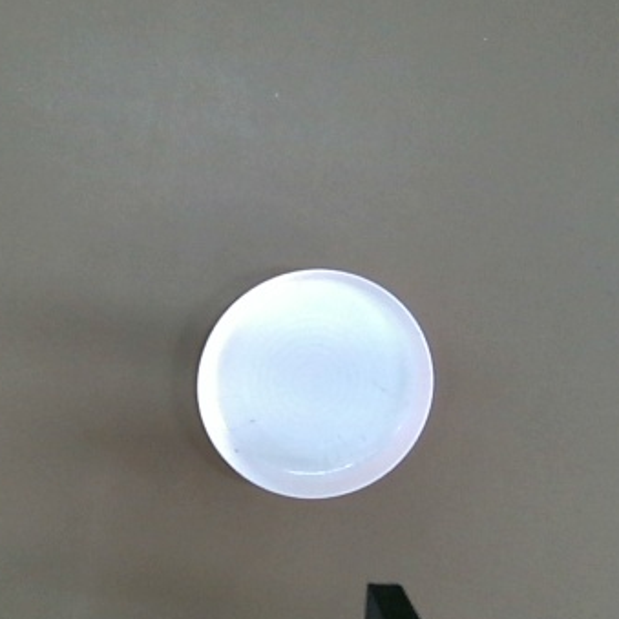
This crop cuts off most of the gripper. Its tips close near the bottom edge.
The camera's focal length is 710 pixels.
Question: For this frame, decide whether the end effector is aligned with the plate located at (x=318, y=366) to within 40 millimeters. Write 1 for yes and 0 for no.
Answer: 0

